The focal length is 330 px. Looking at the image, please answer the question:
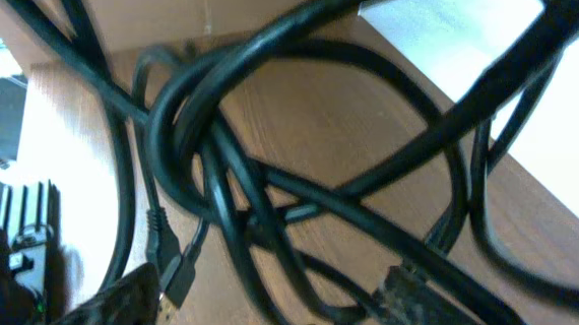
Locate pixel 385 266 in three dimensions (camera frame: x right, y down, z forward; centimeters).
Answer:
(12.8, 14.0, 44.8)

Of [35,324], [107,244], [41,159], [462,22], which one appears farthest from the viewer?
[462,22]

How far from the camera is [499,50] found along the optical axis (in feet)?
1.90

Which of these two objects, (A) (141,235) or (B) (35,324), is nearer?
(B) (35,324)

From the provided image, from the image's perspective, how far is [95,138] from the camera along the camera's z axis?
551 mm

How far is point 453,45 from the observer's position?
2.171ft

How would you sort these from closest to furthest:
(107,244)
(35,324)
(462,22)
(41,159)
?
(35,324) → (107,244) → (41,159) → (462,22)

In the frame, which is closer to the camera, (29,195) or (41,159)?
(29,195)

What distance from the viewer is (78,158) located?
522mm

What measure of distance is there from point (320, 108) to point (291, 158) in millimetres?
146

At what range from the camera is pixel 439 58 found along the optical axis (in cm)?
70.0

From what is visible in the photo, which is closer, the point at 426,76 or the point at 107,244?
the point at 107,244

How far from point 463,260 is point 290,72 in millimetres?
478

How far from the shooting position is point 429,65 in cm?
73.2

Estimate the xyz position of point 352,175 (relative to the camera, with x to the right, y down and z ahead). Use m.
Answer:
(0.103, 0.021, 0.545)

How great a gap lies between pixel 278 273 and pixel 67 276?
0.884 feet

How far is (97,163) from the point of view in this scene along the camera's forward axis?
20.41 inches

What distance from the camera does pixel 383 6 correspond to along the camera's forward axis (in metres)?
0.82

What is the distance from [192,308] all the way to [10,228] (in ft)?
0.88

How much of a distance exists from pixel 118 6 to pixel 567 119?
2.682 ft

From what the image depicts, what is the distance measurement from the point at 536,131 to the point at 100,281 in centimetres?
69.1

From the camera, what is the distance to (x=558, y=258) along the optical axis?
48.0cm

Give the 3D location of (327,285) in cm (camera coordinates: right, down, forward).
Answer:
(4.8, 15.8, 42.5)
